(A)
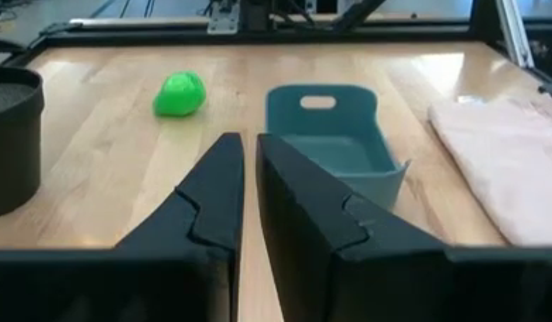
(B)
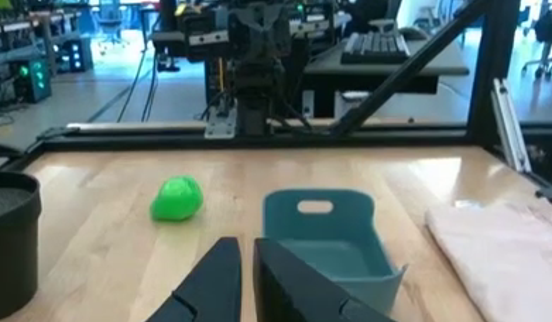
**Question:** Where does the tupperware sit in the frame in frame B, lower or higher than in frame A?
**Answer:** lower

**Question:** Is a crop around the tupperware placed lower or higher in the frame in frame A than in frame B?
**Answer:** higher

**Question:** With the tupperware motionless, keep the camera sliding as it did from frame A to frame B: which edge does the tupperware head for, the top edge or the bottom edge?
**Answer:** the bottom edge

